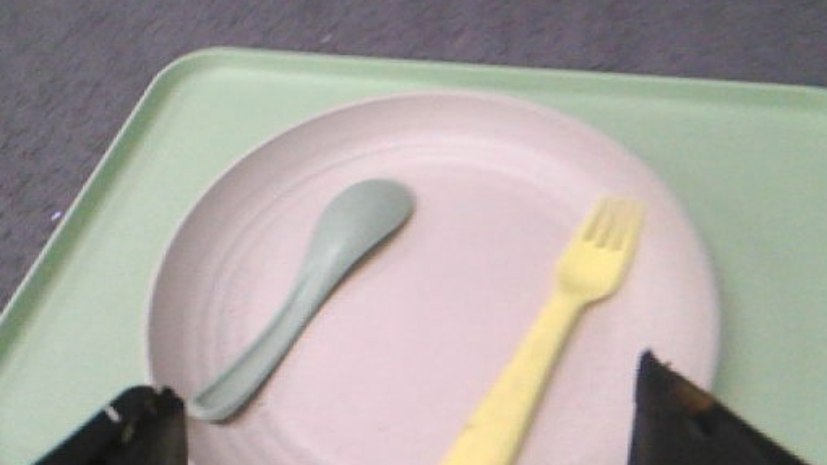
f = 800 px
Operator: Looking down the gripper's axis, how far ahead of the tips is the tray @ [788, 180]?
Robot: about 9.8 in
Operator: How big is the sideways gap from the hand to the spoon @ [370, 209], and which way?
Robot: left 0.5 in
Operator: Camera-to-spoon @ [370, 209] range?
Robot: about 14.4 in
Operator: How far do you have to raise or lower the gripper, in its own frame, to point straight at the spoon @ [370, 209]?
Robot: down 2.1 in
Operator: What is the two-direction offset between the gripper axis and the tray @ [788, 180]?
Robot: right 7.0 in, down 1.6 in
